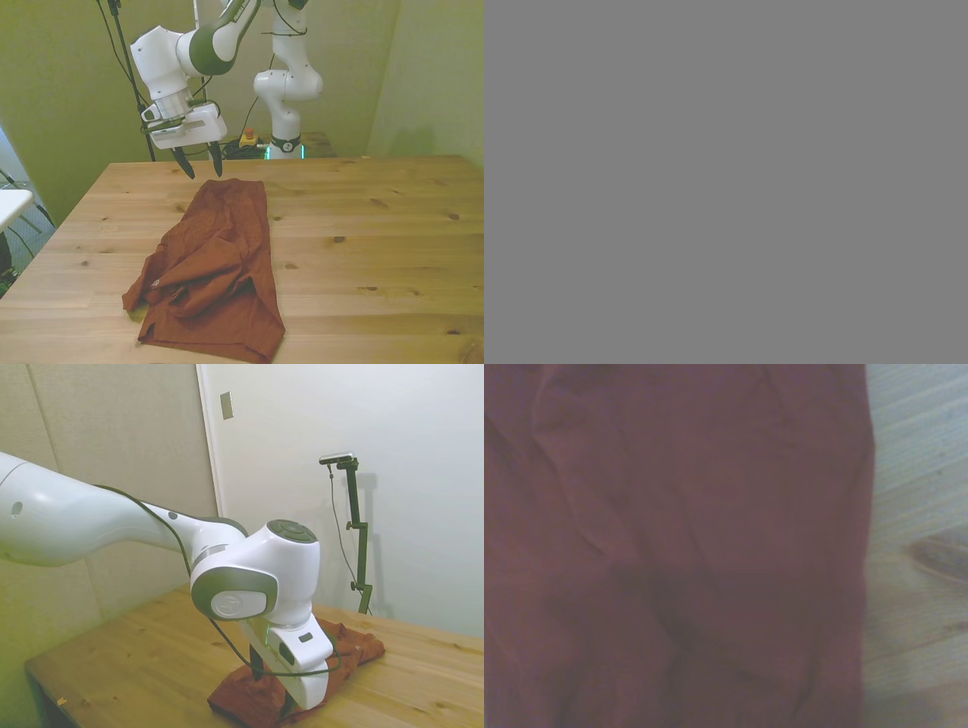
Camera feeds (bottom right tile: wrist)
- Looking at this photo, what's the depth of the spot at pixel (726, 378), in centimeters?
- Roughly 24.2 centimeters from the viewpoint.
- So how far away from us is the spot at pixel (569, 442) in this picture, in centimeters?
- 25.8 centimeters.
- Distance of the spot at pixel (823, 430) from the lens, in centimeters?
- That's 22.9 centimeters.
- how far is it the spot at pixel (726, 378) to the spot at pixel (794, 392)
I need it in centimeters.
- Estimated: 3.7 centimeters.
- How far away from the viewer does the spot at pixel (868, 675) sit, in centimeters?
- That's 21.4 centimeters.
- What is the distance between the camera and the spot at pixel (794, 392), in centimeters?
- The spot at pixel (794, 392) sits about 23.1 centimeters away.
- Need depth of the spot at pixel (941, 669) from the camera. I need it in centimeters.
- About 20.9 centimeters.
